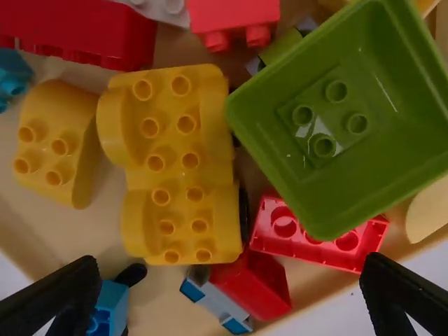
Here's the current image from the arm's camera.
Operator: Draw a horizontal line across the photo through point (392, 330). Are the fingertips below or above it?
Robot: Above.
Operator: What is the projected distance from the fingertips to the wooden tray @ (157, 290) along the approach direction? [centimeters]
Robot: About 5.3 centimeters.
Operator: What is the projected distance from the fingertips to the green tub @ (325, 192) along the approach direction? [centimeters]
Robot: About 2.7 centimeters.
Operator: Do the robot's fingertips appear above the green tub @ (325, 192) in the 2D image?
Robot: No.
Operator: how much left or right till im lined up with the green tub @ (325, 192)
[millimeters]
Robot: 39 millimeters right.
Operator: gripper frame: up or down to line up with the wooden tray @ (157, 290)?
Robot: Down.
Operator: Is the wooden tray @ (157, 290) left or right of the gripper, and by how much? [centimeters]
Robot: 4.7 centimeters left.
